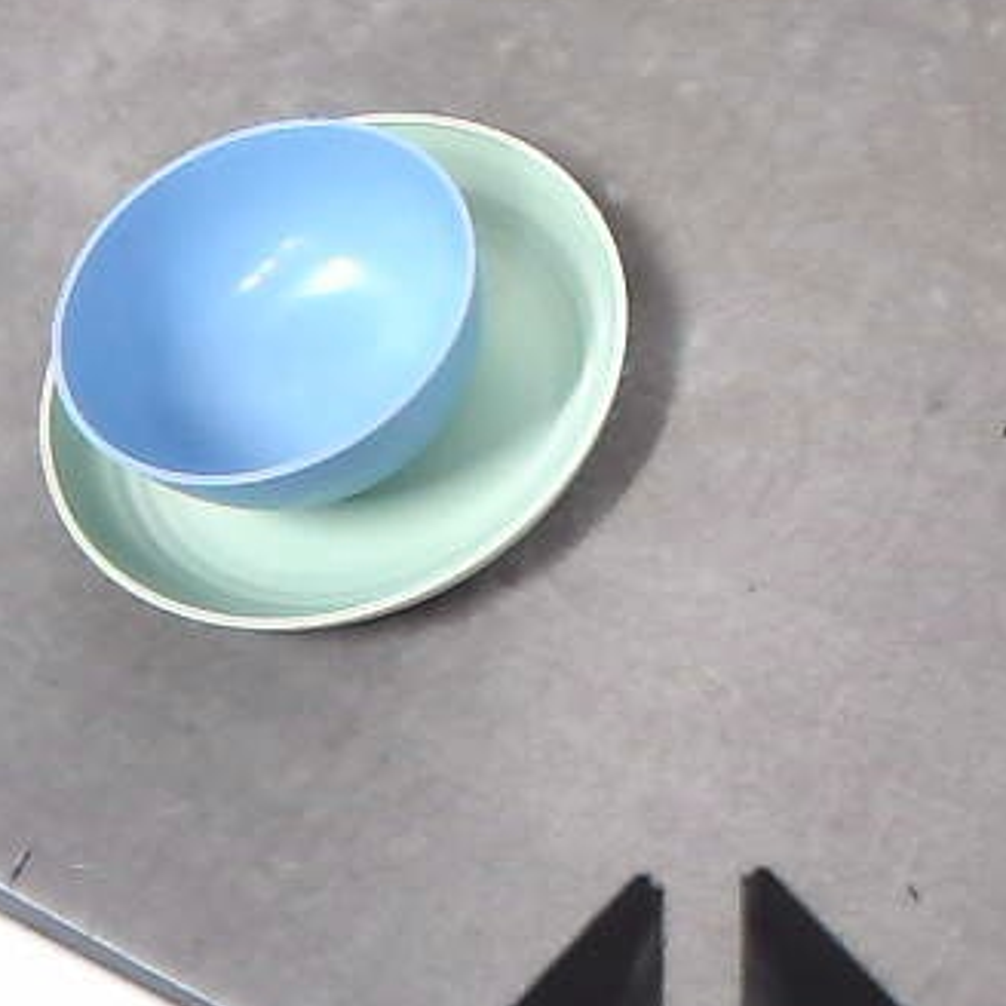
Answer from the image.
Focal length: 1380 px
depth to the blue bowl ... 18.5 inches.
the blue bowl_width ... 5.3 inches.
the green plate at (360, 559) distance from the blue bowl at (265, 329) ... 3.8 inches.
